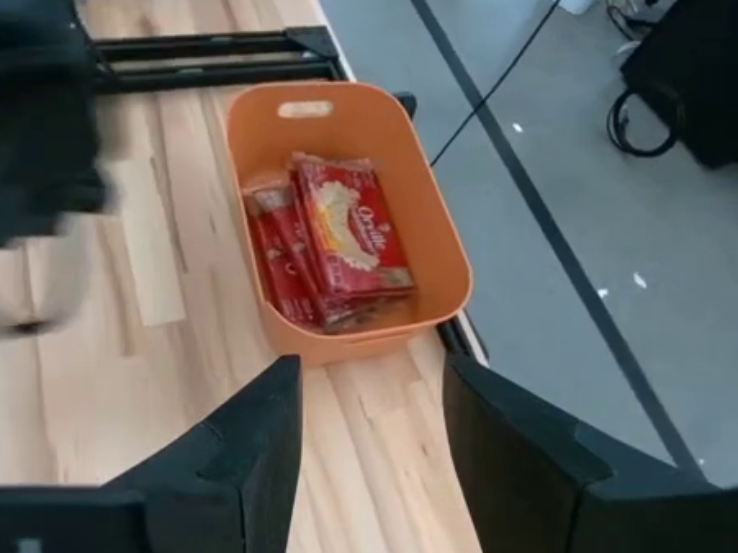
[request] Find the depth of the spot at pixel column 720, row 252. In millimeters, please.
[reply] About 2115 mm.
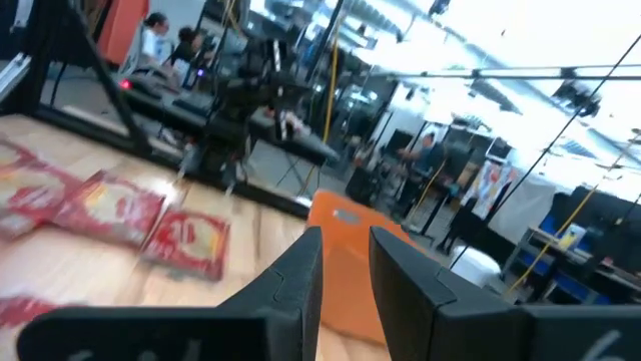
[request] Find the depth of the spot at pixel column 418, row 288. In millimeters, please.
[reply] About 68 mm.
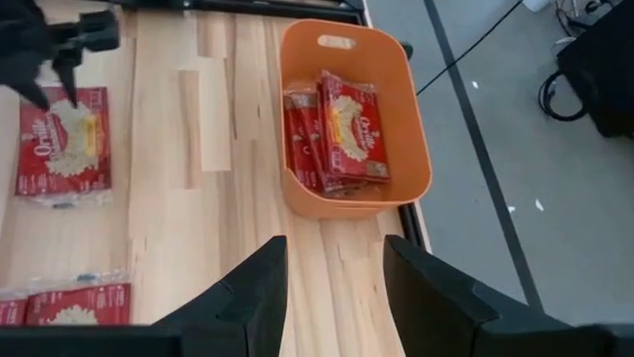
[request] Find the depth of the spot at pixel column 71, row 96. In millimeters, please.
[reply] About 405 mm.
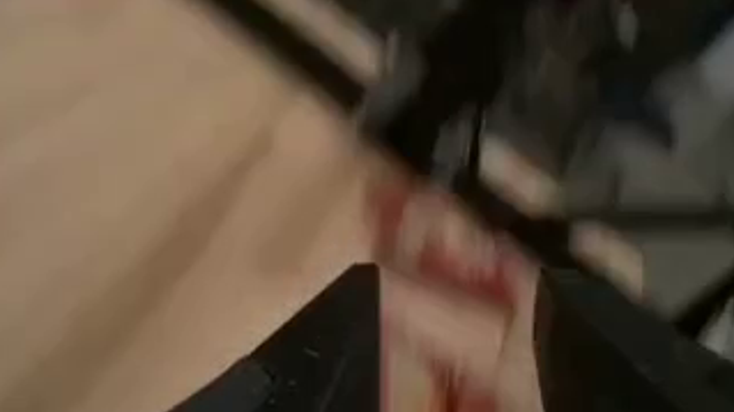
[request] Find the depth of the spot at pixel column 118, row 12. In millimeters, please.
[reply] About 646 mm.
